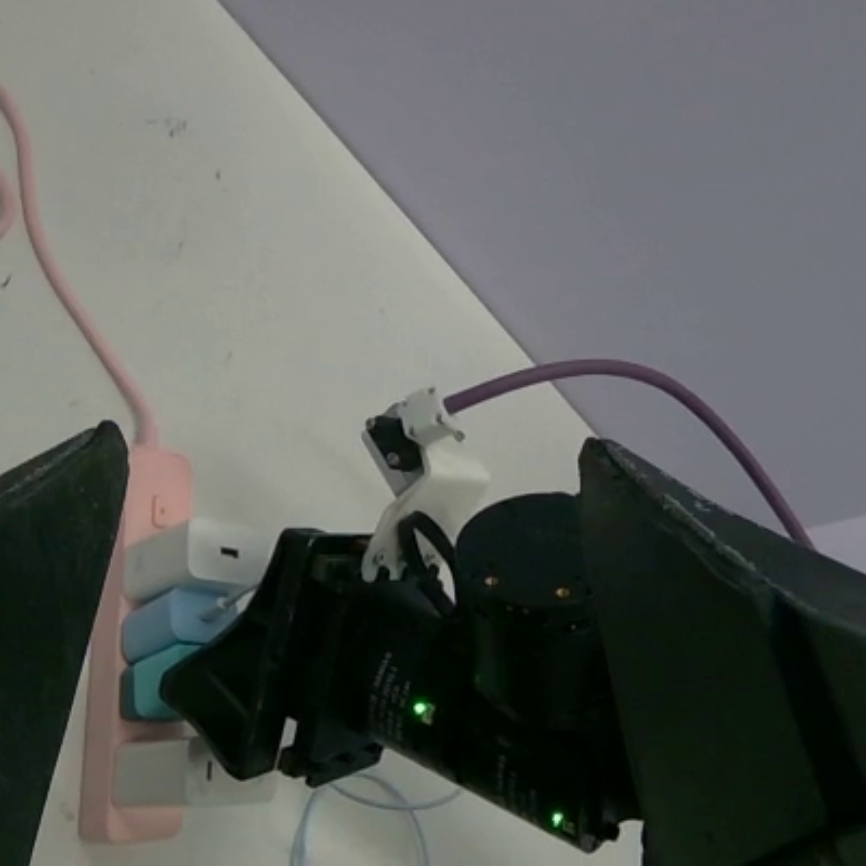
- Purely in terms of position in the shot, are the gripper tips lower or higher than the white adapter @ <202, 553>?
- higher
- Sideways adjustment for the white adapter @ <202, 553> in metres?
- left by 0.087 m
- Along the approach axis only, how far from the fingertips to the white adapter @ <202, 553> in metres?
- about 0.109 m
